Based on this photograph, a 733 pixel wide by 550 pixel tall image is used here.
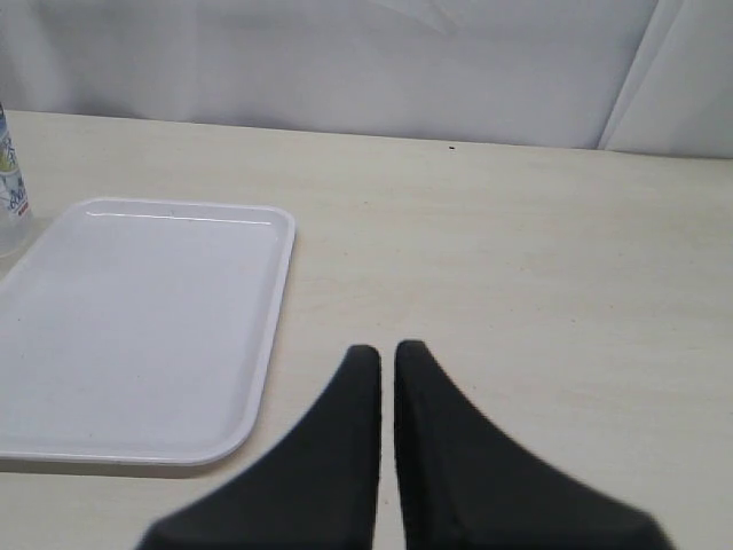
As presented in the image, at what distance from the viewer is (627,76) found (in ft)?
2.034

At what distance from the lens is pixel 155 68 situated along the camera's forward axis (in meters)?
0.668

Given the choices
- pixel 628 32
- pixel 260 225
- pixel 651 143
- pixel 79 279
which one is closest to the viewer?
pixel 79 279

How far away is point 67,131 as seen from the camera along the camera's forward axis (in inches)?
25.97

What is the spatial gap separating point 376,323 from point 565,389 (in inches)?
5.25

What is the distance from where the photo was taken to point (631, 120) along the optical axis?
0.645 metres

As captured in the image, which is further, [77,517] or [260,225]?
[260,225]

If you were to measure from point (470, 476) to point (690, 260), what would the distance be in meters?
0.507

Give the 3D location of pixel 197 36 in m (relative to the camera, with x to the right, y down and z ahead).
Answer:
(-0.189, -0.246, 0.641)

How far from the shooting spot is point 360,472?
68 mm

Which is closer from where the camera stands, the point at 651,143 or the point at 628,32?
the point at 628,32

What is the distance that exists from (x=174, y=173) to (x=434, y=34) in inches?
12.29

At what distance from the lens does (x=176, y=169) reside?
0.595m

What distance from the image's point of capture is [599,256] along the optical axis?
49.6 cm

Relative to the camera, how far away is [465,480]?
0.213 ft

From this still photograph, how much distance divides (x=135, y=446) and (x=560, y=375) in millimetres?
265

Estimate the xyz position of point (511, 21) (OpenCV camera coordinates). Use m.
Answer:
(0.152, -0.243, 0.593)

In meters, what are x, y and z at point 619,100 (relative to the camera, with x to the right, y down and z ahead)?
(0.283, -0.171, 0.635)

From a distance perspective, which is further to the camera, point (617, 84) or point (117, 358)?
point (617, 84)

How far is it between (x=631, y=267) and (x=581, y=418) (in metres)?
0.188

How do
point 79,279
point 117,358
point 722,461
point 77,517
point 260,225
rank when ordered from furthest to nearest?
point 260,225 > point 79,279 > point 117,358 > point 722,461 > point 77,517

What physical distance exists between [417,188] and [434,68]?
14.8cm

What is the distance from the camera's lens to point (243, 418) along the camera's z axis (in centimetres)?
32.4
